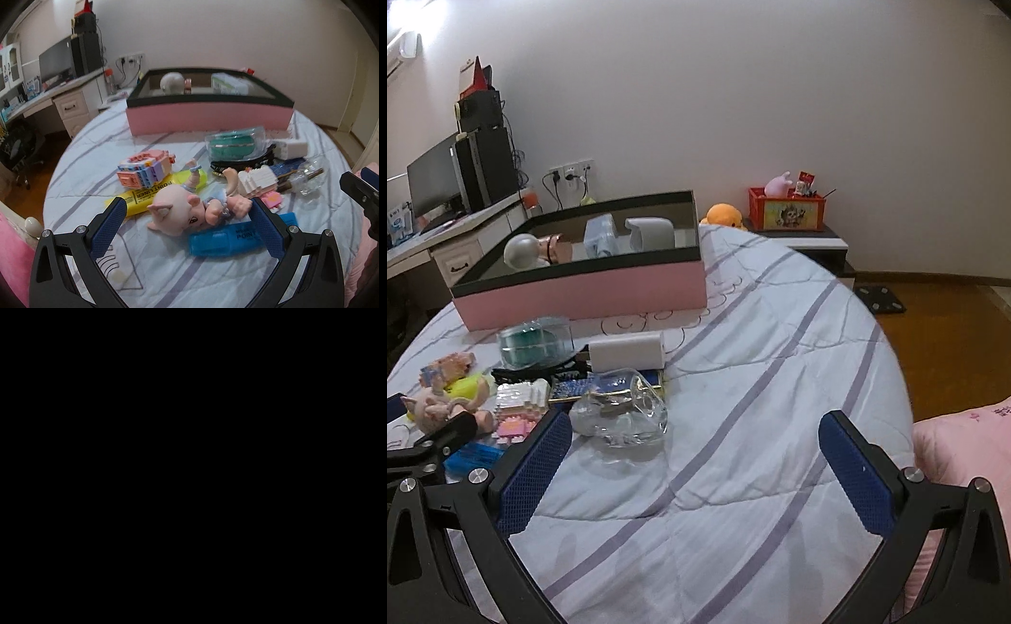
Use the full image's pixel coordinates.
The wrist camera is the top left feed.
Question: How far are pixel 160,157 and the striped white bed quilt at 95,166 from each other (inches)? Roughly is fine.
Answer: 4

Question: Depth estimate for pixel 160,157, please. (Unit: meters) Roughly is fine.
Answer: 0.14

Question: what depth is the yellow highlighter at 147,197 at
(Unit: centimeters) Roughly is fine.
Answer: 12

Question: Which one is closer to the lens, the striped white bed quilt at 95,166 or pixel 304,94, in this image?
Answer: striped white bed quilt at 95,166

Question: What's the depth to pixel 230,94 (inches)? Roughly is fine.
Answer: 7

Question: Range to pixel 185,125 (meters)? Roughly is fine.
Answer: 0.21

